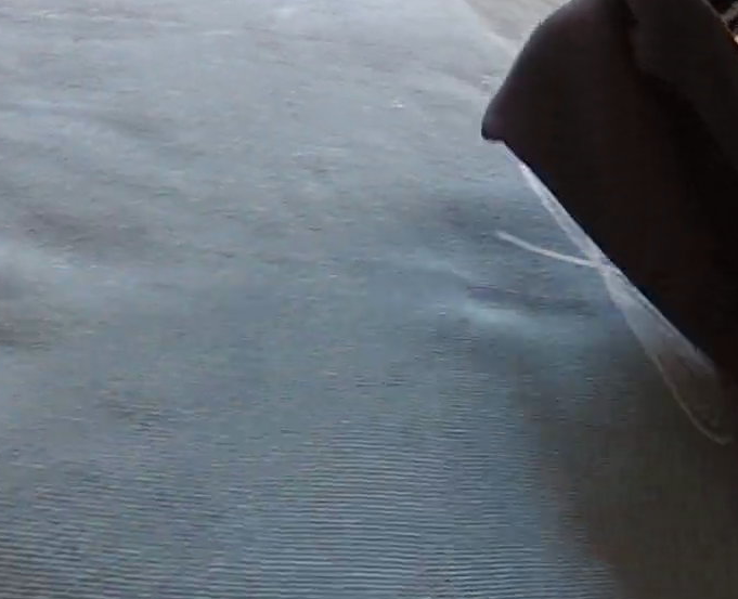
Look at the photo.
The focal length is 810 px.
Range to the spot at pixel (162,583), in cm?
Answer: 17.4cm.
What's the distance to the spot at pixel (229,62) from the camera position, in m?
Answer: 0.313m.
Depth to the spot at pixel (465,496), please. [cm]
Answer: 22.0cm.
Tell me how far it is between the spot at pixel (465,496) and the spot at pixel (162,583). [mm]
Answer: 89mm.
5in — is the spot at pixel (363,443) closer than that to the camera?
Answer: Nope.
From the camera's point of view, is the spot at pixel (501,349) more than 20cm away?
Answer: Yep.
